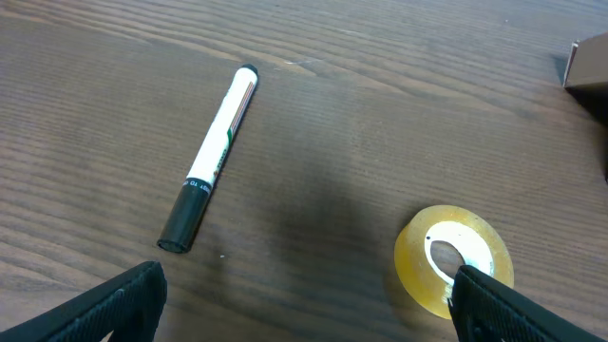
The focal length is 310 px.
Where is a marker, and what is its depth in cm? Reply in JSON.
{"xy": [182, 223], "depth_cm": 16.0}
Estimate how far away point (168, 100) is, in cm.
21.8
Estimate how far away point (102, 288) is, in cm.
7.3
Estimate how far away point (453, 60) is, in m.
0.27
